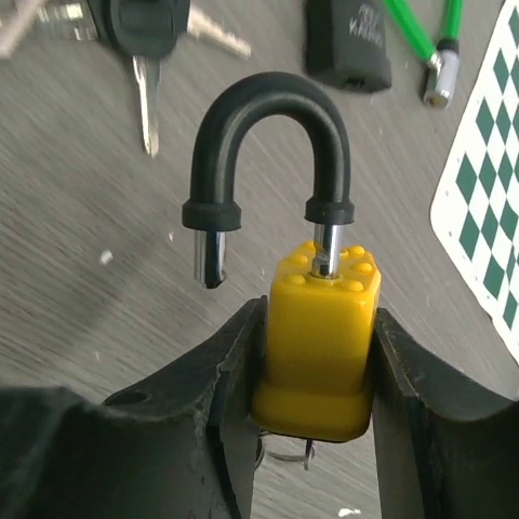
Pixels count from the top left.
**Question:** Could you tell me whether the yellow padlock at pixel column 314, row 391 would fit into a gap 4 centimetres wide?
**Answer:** yep

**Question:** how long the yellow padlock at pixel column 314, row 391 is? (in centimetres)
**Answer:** about 3.7 centimetres

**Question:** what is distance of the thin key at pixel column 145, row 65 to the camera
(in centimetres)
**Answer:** about 18.0 centimetres

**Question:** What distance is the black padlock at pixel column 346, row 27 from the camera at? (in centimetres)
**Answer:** about 24.8 centimetres

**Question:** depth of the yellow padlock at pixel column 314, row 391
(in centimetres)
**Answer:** about 10.5 centimetres

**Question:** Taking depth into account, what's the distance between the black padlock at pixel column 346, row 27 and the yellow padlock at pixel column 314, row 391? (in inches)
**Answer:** about 8.3 inches

